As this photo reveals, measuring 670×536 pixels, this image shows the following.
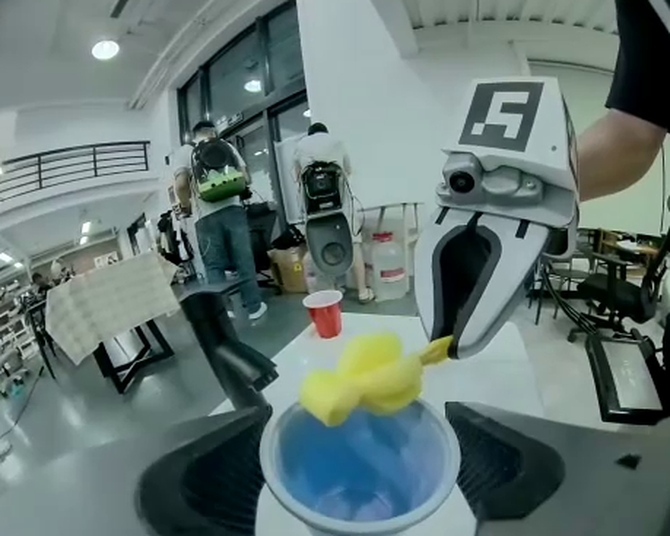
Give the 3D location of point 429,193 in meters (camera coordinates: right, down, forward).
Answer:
(0.979, -0.810, 2.179)

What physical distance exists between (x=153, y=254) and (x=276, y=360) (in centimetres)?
139.0

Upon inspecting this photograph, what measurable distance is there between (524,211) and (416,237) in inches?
83.36

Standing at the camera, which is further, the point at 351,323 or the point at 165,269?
the point at 165,269

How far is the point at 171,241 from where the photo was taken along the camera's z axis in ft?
13.359

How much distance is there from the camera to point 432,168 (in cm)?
210.0

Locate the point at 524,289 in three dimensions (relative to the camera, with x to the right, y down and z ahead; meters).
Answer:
(0.117, 0.010, 0.108)

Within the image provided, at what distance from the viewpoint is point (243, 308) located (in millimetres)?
2165

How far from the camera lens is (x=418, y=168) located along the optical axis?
2167mm

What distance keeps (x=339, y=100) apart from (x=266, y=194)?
1.857m

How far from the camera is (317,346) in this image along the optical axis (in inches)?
15.35

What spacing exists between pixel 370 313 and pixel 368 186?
154.4 centimetres

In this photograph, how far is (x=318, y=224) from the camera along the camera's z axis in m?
1.534

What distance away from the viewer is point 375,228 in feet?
6.900

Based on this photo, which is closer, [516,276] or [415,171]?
[516,276]

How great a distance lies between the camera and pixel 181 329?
6.274ft

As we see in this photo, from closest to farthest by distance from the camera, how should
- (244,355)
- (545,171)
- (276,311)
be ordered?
(545,171) < (244,355) < (276,311)

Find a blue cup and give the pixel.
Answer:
(359, 478)
